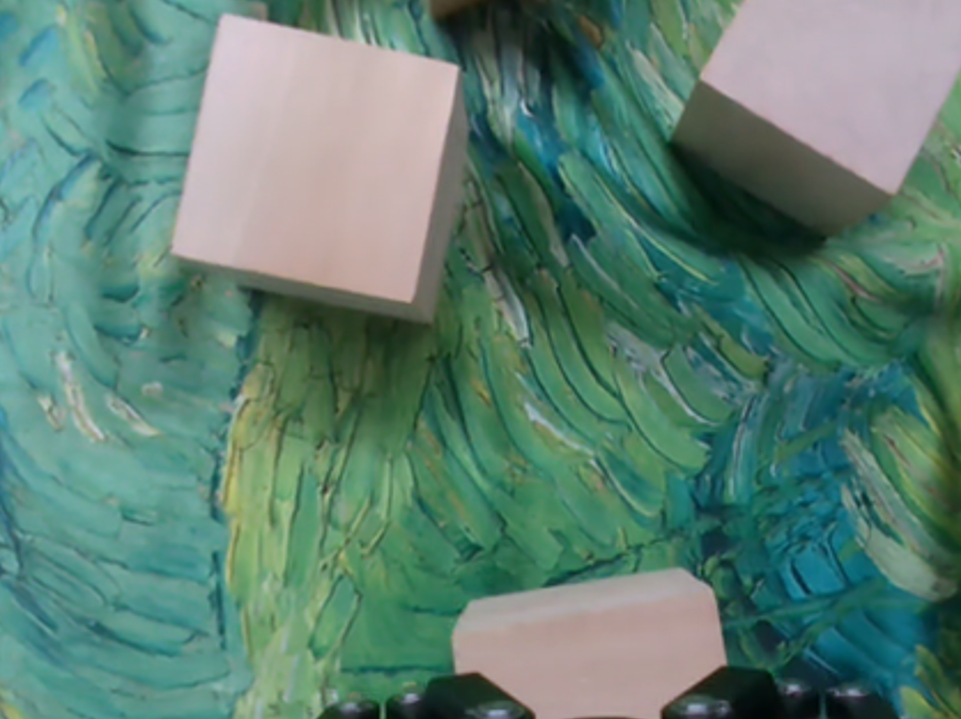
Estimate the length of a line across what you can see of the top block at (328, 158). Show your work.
True size ≈ 6.1 cm
Edge pixels: (299, 294), (354, 45)
Apparent size = √((354 − 299)² + (294 − 45)²) = 255 px
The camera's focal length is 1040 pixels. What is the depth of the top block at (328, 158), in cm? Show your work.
Distance = focal length × true size ÷ apparent size = 1040 × 6.1 ÷ 255 = 24.9 cm
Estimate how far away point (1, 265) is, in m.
0.297
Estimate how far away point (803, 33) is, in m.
0.260
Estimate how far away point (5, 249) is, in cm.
29.7
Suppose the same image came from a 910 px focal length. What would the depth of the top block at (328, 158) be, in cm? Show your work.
Distance = focal length × true size ÷ apparent size = 910 × 6.1 ÷ 255 = 21.8 cm
